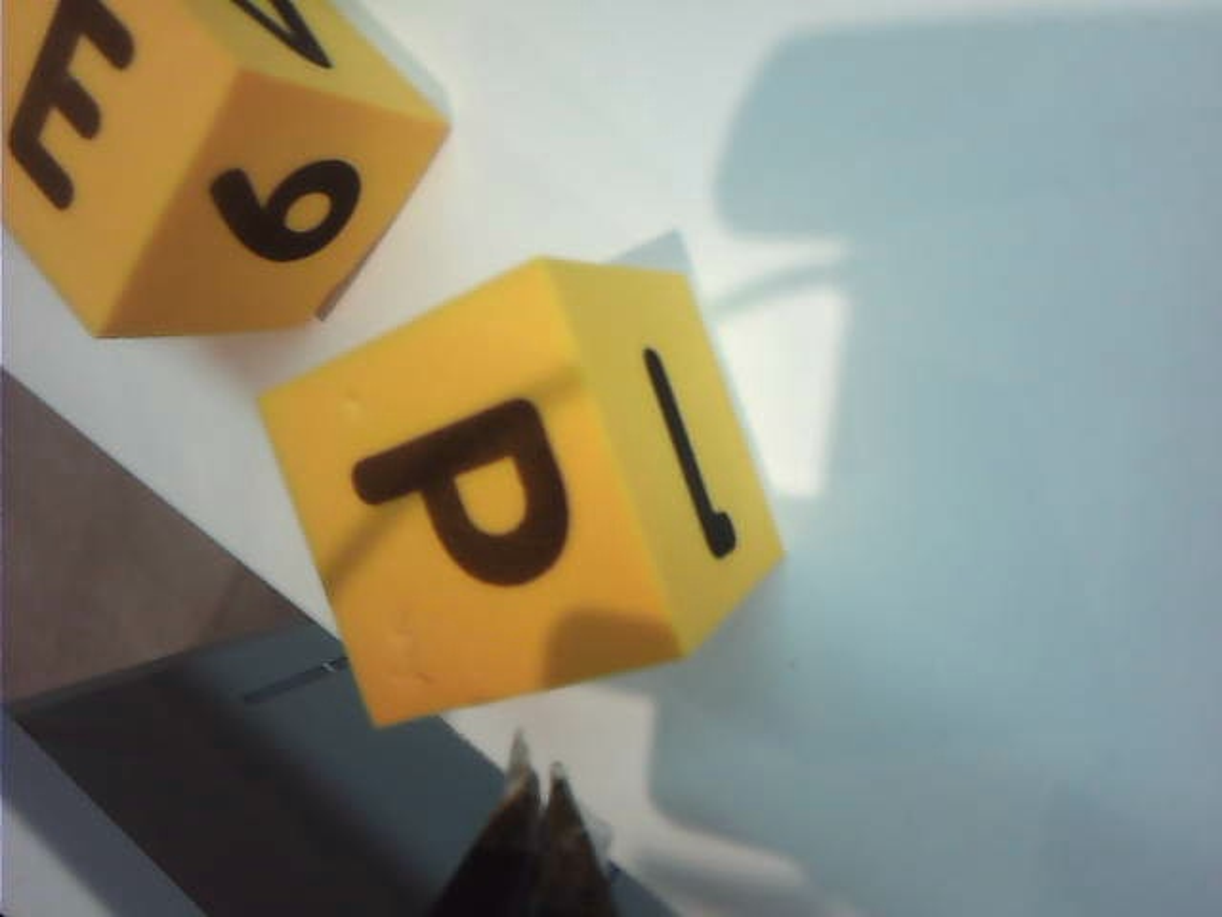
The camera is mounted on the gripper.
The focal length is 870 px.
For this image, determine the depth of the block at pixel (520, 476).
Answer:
10.7 cm
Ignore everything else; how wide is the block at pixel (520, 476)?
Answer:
6.7 cm
